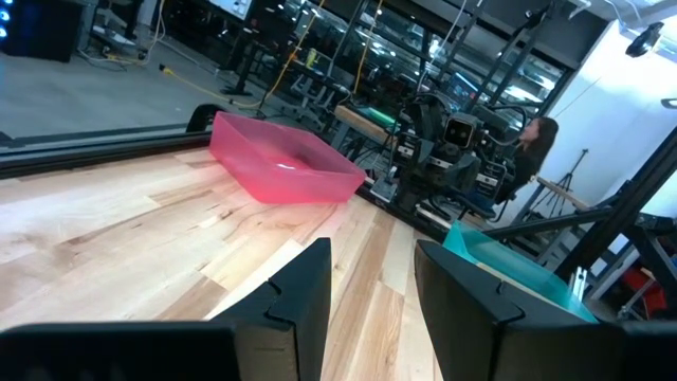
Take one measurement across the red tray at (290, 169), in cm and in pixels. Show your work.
True span ≈ 27.1 cm
Opposite edges: (210, 149), (360, 184)
Apparent span = sqrt((360 - 210)^2 + (184 - 149)^2) = 154 px
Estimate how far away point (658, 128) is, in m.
3.70
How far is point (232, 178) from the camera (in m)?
0.53
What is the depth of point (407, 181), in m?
0.75
